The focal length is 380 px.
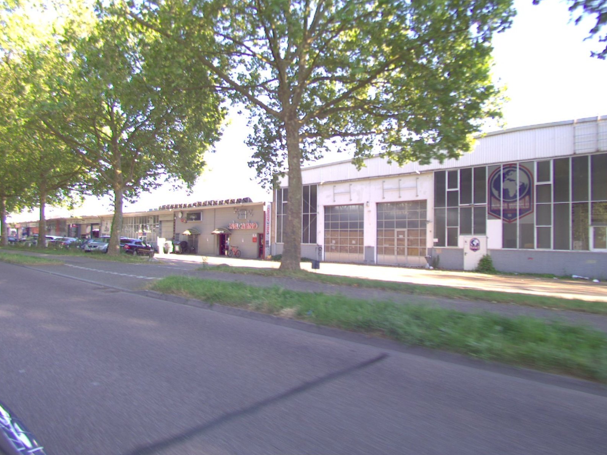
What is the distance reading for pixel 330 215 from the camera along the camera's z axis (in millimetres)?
31157

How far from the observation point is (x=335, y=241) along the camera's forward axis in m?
30.7

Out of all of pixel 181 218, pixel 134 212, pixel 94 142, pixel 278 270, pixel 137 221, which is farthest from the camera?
pixel 137 221

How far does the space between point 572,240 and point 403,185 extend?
10.4 metres

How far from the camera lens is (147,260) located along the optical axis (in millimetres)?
15177

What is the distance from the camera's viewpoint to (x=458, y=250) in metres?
23.9

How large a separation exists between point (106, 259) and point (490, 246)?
20.7 m

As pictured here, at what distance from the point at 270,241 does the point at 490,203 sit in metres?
19.2

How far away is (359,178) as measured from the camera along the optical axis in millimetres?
28992

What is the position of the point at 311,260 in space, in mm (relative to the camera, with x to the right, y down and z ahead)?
(257, 1066, 12804)

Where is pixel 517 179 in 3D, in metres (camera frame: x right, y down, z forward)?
(12.29, -2.68, 21.72)

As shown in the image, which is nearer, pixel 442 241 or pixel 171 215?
pixel 442 241

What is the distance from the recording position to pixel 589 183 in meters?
19.4

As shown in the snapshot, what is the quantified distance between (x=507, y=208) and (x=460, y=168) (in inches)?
146

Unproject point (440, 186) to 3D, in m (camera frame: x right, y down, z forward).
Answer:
(8.89, -2.56, 24.64)

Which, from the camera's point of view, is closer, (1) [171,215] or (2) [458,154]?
(2) [458,154]

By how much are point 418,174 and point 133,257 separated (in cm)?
1845

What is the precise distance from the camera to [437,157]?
978 inches

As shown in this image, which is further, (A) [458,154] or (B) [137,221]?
(B) [137,221]

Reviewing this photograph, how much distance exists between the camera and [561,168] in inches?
805

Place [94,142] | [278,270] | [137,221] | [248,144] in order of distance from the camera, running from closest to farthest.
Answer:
[278,270]
[248,144]
[94,142]
[137,221]

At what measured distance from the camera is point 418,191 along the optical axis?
26077 mm

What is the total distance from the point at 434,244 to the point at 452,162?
5.20 m
